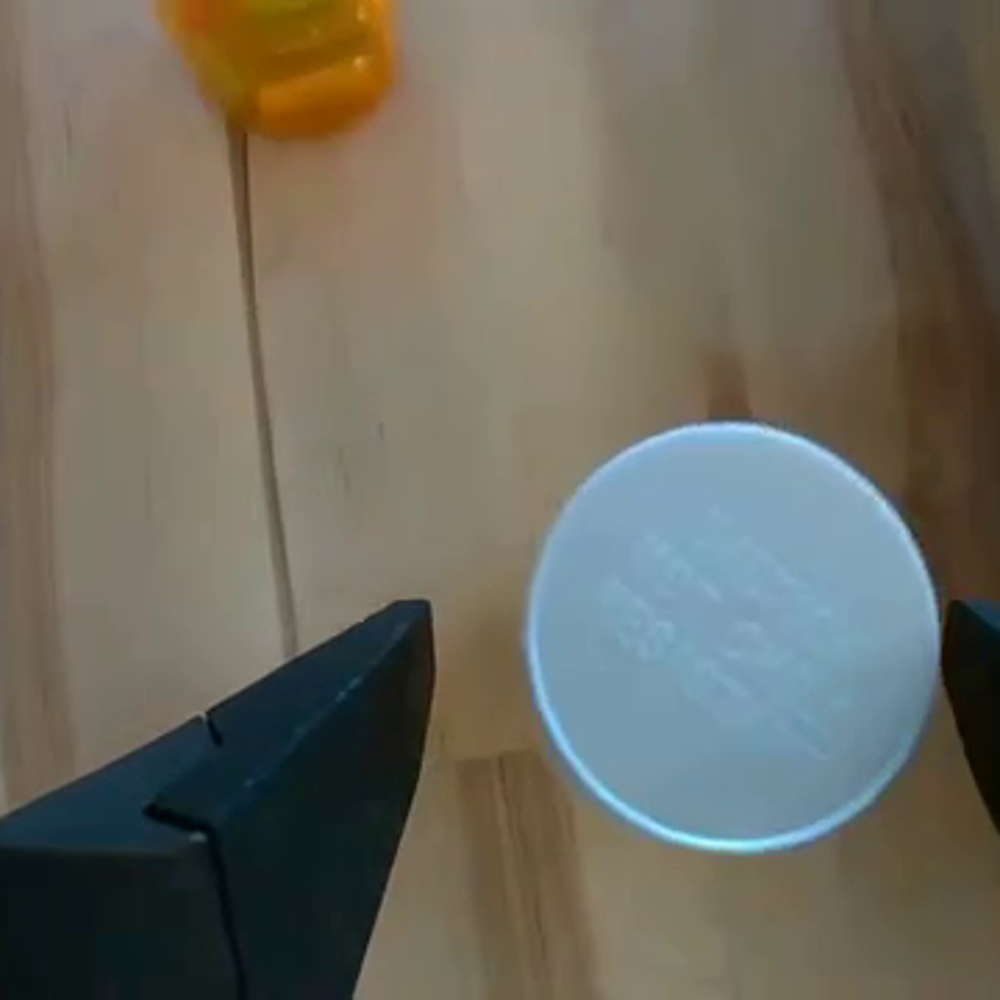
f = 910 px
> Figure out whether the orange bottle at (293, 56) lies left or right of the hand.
I'm going with left.
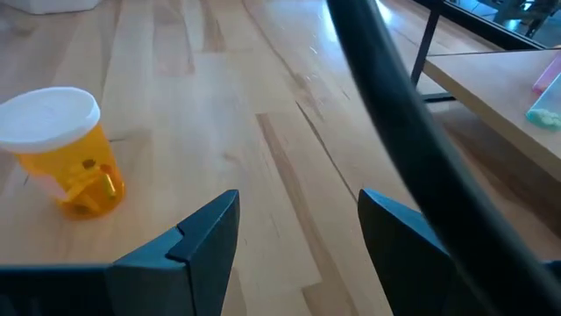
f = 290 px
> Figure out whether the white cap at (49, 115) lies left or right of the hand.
I'm going with left.
